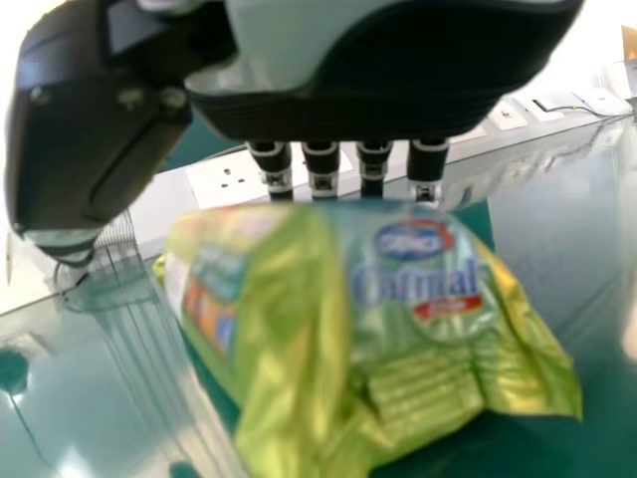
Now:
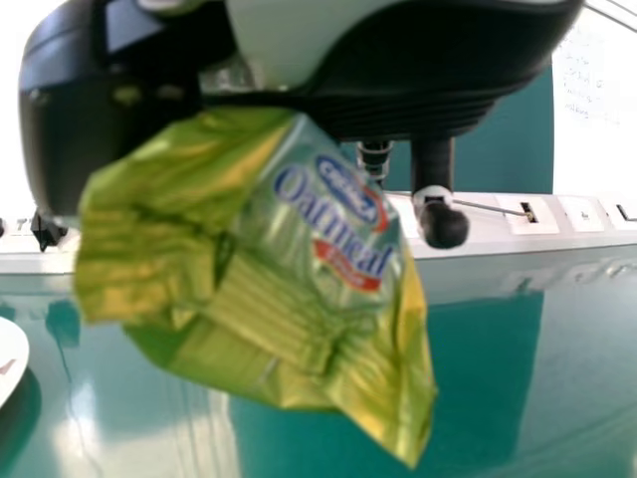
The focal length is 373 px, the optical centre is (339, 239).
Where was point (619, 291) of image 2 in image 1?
[564, 169]
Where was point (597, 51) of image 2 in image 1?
out of view
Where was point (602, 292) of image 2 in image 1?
[548, 174]
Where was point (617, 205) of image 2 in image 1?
[533, 100]
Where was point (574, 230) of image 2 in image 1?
[499, 129]
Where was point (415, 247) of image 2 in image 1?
[350, 184]
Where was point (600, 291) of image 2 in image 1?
[546, 174]
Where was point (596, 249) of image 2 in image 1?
[525, 143]
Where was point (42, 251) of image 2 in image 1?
out of view
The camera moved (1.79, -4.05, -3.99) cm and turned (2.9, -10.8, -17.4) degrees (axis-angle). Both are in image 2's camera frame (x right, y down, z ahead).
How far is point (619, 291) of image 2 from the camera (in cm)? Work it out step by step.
Same point in image 1: (564, 169)
Lens distortion: too large to triangulate
Depth by eye ≈ 48.1 cm
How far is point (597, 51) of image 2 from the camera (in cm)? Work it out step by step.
Same point in image 1: out of view, so can't triangulate
Depth by eye ≈ 74.1 cm
